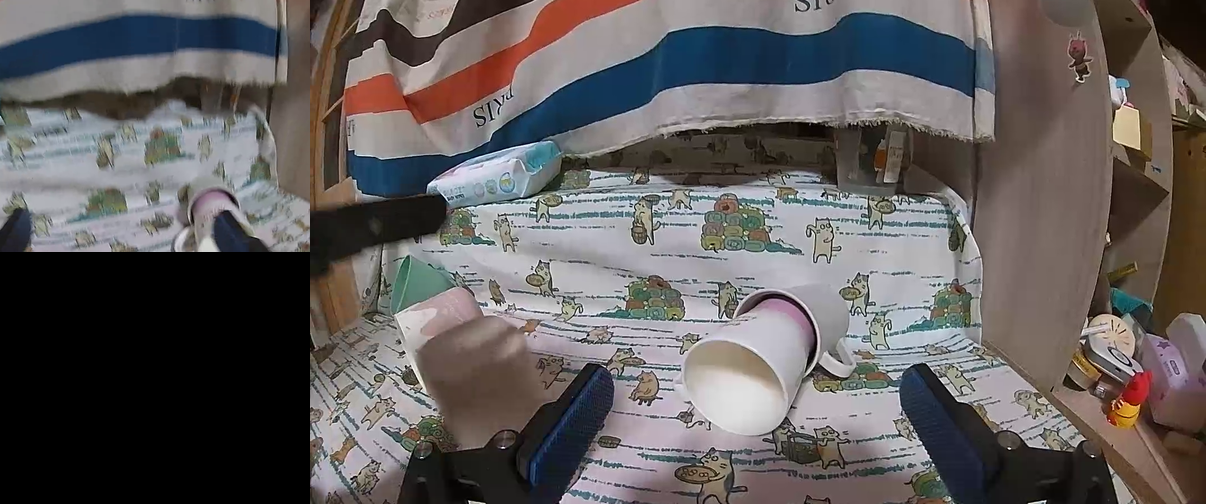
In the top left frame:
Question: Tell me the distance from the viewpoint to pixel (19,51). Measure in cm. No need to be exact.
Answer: 32 cm

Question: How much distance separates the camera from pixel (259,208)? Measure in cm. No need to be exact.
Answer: 44 cm

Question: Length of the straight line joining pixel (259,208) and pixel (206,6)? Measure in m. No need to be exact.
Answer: 0.40 m

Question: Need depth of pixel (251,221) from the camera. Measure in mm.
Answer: 399 mm

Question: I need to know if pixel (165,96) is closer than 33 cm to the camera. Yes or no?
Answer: no

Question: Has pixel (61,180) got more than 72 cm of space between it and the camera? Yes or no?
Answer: no

